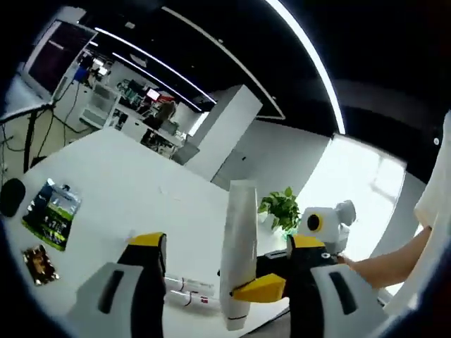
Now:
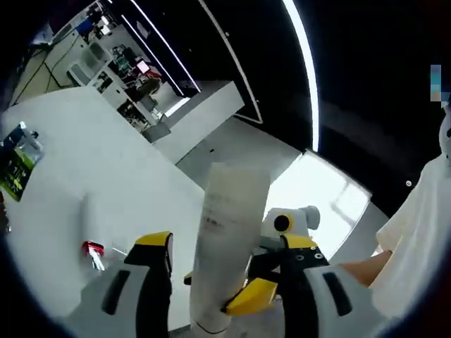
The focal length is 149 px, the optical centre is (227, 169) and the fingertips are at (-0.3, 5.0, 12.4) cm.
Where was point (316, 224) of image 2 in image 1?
[350, 219]
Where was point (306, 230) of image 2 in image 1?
[338, 226]
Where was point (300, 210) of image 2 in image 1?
[331, 208]
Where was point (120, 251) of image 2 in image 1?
[170, 279]
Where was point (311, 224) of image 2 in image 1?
[344, 219]
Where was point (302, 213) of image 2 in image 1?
[332, 210]
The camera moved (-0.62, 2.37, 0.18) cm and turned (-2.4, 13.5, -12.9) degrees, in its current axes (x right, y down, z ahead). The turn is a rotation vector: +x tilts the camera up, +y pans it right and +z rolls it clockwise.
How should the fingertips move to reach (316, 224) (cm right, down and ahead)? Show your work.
Match in image 1: (350, 219)
Lens distortion: too large to triangulate
Estimated depth ≈ 17.5 cm
Right of the camera ≈ 12.6 cm
Down from the camera ≈ 8.0 cm
From the fingertips = (right, down, depth) − fingertips = (12.6, 8.0, 17.5) − (-0.3, 5.0, 12.4) = (12.9, 3.0, 5.1) cm
Between the fingers? no
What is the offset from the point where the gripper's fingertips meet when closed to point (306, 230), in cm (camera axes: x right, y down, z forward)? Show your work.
Match in image 1: (338, 226)
Lens distortion: too large to triangulate
Estimated depth ≈ 15.7 cm
Right of the camera ≈ 10.0 cm
Down from the camera ≈ 7.7 cm
From the fingertips = (right, down, depth) − fingertips = (10.0, 7.7, 15.7) − (-0.3, 5.0, 12.4) = (10.3, 2.7, 3.3) cm
Between the fingers? no
